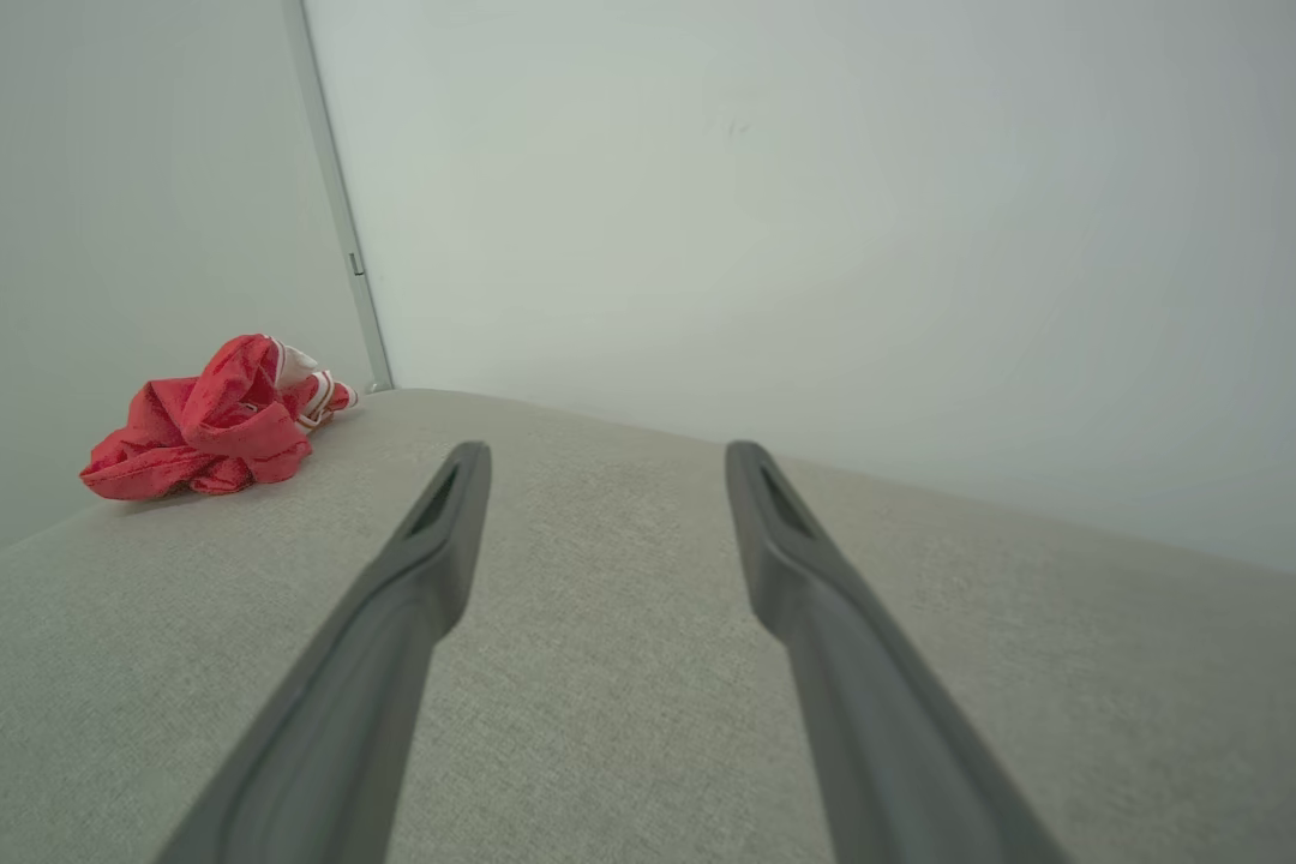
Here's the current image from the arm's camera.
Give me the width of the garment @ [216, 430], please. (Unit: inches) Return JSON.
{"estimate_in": 3.6}
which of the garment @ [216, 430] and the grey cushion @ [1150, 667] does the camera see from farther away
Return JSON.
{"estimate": "garment"}
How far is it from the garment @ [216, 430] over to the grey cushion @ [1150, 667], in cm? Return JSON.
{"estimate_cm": 54.4}
